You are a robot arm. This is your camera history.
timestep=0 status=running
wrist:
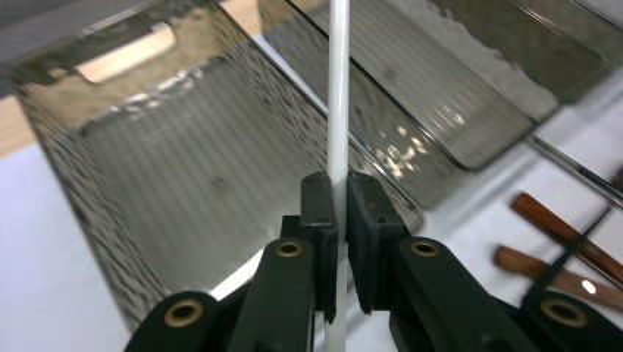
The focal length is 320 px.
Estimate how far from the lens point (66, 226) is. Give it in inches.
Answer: About 9.8 in.
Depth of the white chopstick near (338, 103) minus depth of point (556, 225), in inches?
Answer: About -6.1 in.
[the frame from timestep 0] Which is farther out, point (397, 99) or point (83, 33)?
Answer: Point (397, 99).
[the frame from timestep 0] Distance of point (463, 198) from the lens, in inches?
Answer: About 10.3 in.
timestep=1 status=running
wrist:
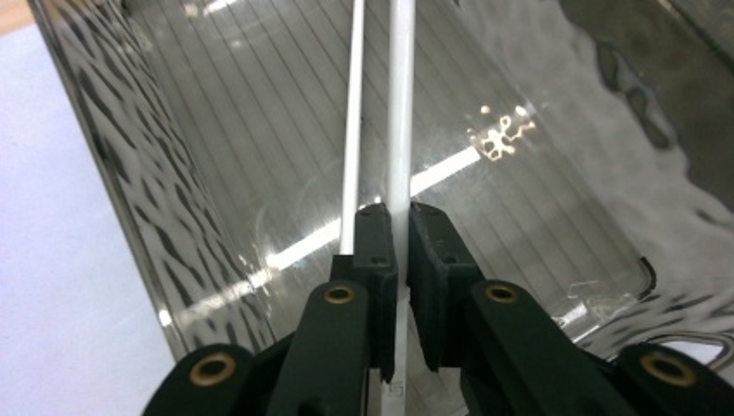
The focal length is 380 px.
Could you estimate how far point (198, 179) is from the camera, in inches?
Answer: About 6.5 in.
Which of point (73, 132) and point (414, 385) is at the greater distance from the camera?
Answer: Point (73, 132).
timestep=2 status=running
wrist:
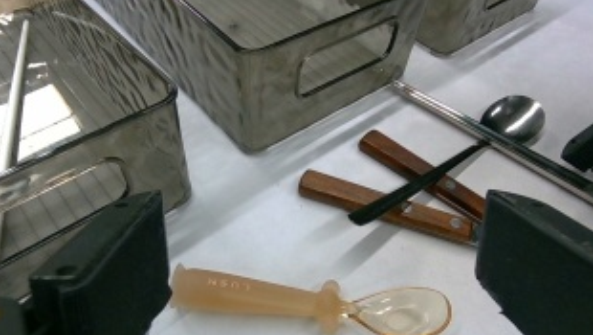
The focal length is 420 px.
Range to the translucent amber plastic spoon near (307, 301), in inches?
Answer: About 7.6 in.
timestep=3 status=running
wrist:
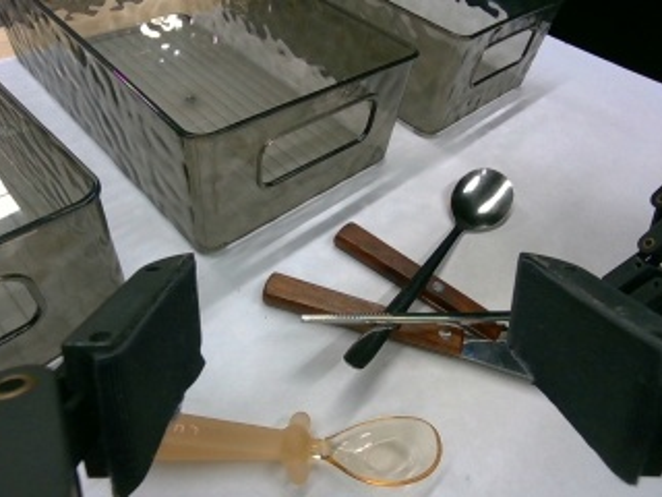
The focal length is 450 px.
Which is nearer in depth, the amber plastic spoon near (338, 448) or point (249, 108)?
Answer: The amber plastic spoon near (338, 448).
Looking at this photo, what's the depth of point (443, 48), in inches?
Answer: About 11.4 in.
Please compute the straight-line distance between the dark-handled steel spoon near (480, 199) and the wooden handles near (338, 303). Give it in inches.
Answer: About 4.8 in.
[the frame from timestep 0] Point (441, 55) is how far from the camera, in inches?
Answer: About 13.0 in.
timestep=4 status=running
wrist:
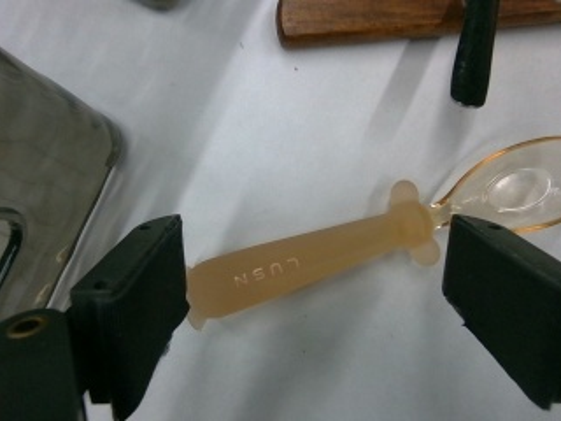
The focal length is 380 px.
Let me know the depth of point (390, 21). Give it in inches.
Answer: About 4.8 in.
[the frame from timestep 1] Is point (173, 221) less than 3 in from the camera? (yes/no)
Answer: No.
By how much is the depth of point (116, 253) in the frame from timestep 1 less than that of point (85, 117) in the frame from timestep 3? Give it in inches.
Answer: 4.2 in.
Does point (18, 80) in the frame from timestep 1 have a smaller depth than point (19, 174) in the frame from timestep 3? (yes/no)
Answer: Yes.
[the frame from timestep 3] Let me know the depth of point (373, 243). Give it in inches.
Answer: About 9.7 in.
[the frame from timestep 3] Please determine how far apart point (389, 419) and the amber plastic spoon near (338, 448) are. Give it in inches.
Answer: About 1.0 in.
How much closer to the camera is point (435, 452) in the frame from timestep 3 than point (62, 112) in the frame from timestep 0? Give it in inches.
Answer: 3.2 in.
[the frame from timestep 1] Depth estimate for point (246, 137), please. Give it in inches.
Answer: About 6.9 in.
